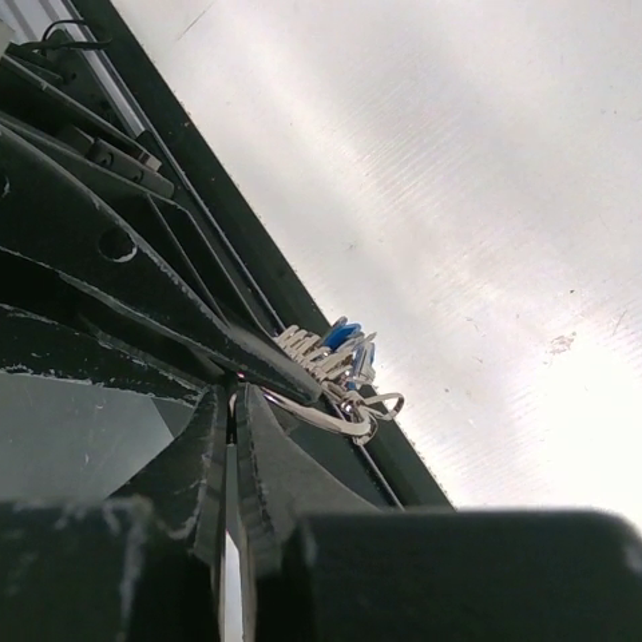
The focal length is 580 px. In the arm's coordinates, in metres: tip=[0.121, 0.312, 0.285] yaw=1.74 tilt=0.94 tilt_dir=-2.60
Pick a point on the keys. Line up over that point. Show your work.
Keys: pixel (325, 359)
Spot straight below the gripper: (354, 359)
Error right in the image ≈ -0.009 m
Error up in the image ≈ 0.001 m
Image right, in the arm's axes = (cos(yaw), sin(yaw)) = (cos(1.74), sin(1.74)) = (-0.168, 0.986)
Image up, in the arm's axes = (-sin(yaw), cos(yaw)) = (-0.986, -0.168)
Move = error right × image right + error up × image up = -0.009 × (-0.168, 0.986) + 0.001 × (-0.986, -0.168) = (0.001, -0.009) m
New position = tip + move = (0.121, 0.312) + (0.001, -0.009) = (0.122, 0.303) m
Length of the move = √(0.001² + (-0.009)²) = 0.009 m
Lined up to begin with (within 0.02 m)? 0.009 < 0.02, so yes
